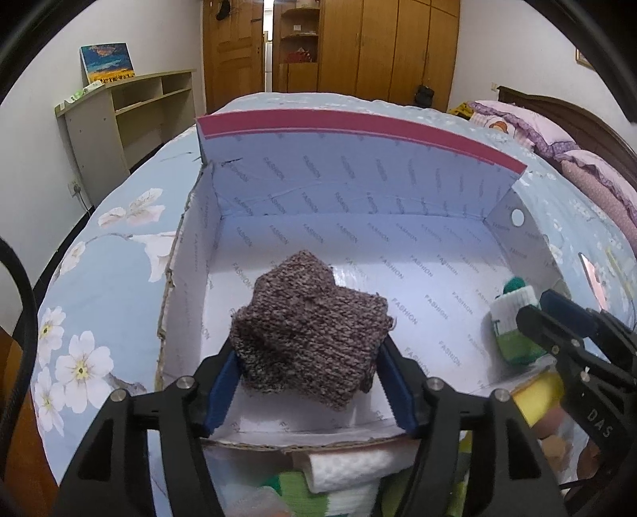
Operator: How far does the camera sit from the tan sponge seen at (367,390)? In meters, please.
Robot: There isn't a tan sponge in this view.
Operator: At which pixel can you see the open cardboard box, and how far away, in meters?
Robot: (358,255), 0.176m
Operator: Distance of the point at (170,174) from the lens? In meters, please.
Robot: About 0.267m.
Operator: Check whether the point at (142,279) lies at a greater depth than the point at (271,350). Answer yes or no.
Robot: Yes.
